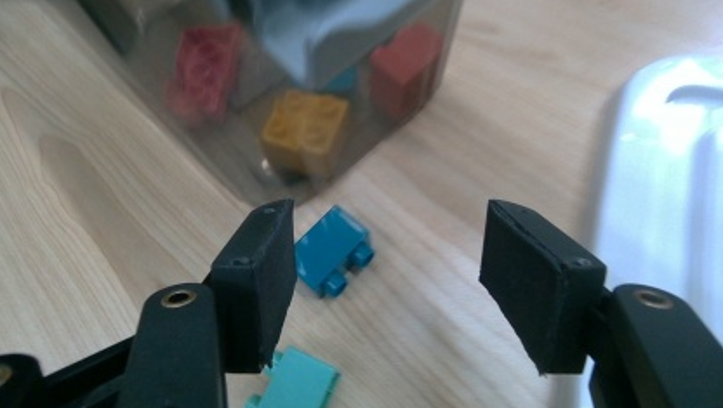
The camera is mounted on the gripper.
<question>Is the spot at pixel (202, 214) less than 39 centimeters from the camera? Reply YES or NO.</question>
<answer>YES</answer>
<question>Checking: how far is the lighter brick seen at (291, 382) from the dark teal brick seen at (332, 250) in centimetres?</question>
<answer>5</answer>
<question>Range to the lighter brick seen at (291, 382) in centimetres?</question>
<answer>13</answer>
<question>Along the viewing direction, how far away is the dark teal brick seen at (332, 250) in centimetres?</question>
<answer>15</answer>
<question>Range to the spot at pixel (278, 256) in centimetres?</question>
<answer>8</answer>
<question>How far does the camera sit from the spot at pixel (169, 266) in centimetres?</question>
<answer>17</answer>
